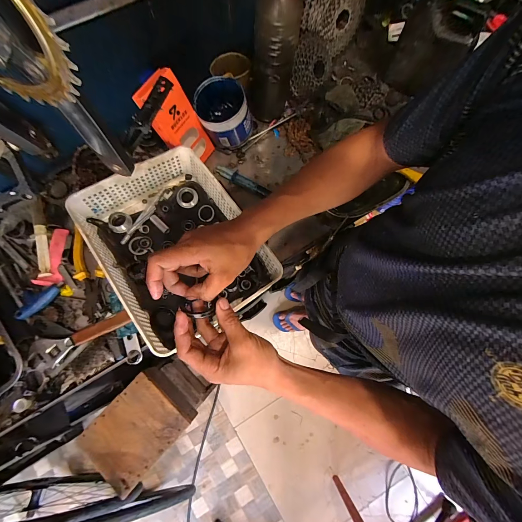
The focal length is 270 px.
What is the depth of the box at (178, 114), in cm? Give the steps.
Opposite edges: (148, 78), (204, 162)
Real span ≈ 19.6 cm
Apparent span = √((204 - 148)² + (162 - 78)²) = 101 px
Distance from the camera = focal length · real span / apparent span = 270 · 19.6 / 101 = 52.4 cm
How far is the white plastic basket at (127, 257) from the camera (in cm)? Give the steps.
Opposite edges: (139, 162), (238, 311)
Real span ≈ 33.3 cm
Apparent span = √((238 - 139)² + (311 - 162)²) = 179 px
Distance from the camera = focal length · real span / apparent span = 270 · 33.3 / 179 = 50.2 cm
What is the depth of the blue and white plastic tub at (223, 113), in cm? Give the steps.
Opposite edges: (208, 78), (242, 145)
Real span ≈ 15.7 cm
Apparent span = √((242 - 208)² + (145 - 78)²) = 75 px
Distance from the camera = focal length · real span / apparent span = 270 · 15.7 / 75 = 56.5 cm
